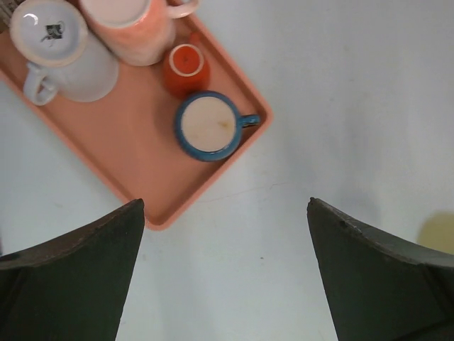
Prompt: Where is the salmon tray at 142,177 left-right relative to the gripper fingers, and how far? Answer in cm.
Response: From here, 11.0 cm to the left.

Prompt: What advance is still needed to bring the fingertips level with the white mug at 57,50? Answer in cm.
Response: 17.8 cm.

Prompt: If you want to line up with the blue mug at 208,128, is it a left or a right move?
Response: It's left for the blue mug at 208,128.

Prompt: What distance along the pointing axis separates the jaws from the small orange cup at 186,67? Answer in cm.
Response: 21.6 cm in the pointing direction.

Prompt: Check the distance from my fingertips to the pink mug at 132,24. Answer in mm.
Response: I estimate 227 mm.

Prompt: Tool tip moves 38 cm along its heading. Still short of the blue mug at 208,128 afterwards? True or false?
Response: False.

